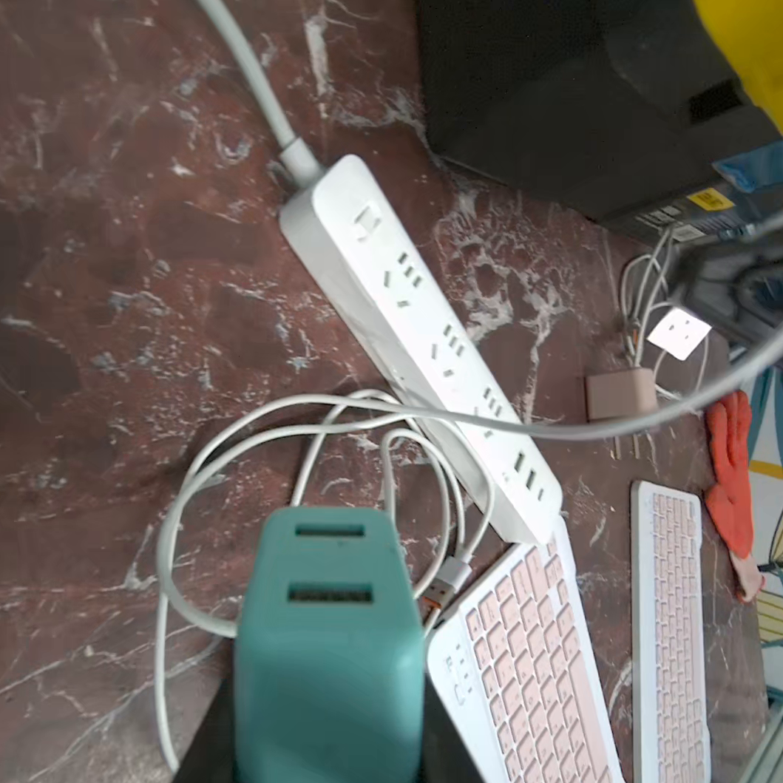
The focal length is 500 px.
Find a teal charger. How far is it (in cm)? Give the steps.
Pixel: (332, 633)
Opposite edges: (234, 678), (424, 678)
Apparent size = 424 - 234 = 190 px
True size: about 2.5 cm
Distance = focal length * true size / apparent size = 500 * 2.5 / 190 = 6.6 cm
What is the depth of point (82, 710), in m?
0.157
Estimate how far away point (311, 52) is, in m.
0.239
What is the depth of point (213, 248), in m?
0.199
